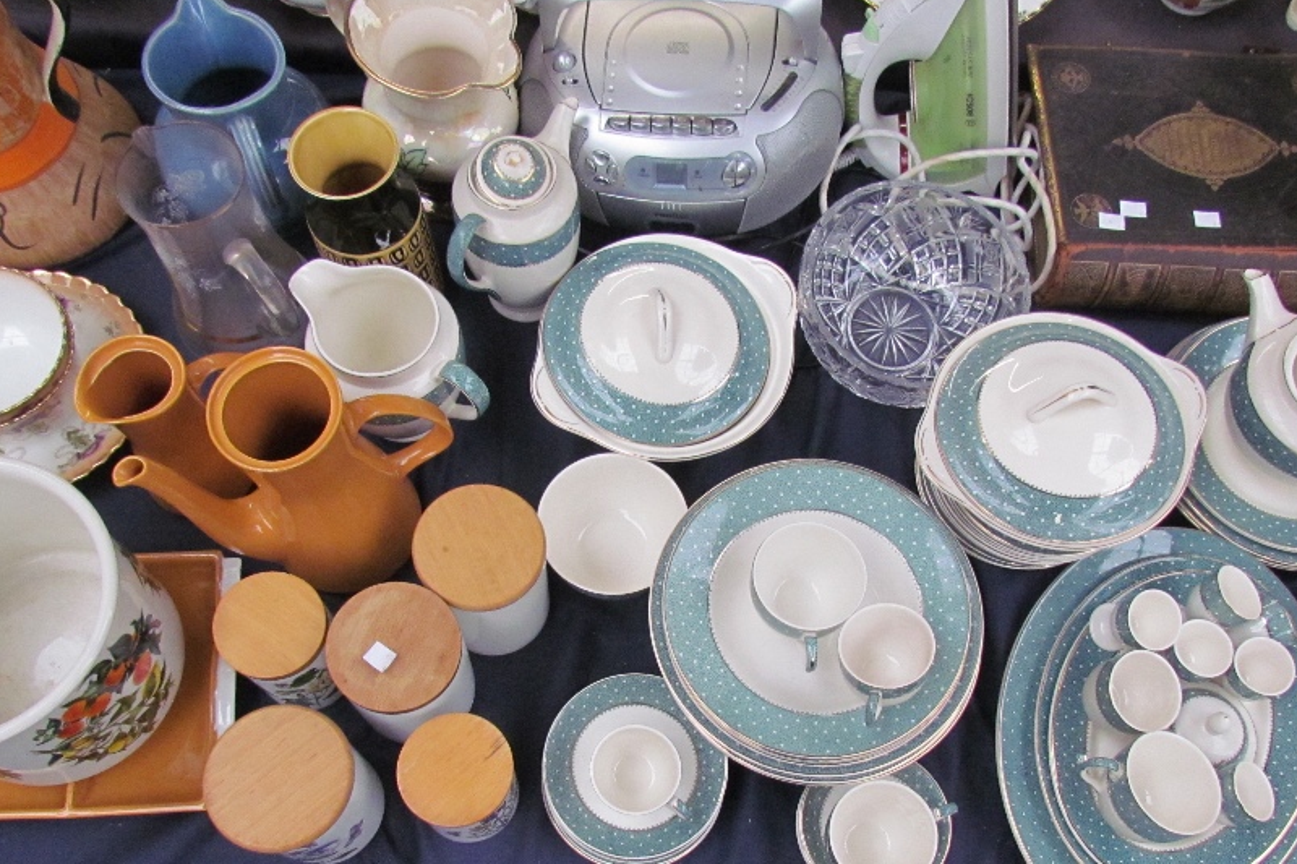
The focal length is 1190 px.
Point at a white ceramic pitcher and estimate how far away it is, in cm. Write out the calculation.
Pixel: (388, 341)
Edges: (302, 266), (477, 415)
Span in the image = sqrt((477 - 302)^2 + (415 - 266)^2) = 230 px
Actual span ≈ 18.4 cm
Depth = focal length * actual span / span in the image = 1190 * 18.4 / 230 = 95.2 cm
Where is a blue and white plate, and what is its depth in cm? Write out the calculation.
Pixel: (782, 723)
Edges: (675, 532), (954, 723)
Span in the image = sqrt((954 - 675)^2 + (723 - 532)^2) = 338 px
Actual span ≈ 24.3 cm
Depth = focal length * actual span / span in the image = 1190 * 24.3 / 338 = 85.6 cm
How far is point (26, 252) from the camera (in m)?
1.05
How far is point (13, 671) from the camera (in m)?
0.89
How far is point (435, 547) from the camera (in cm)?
84.6
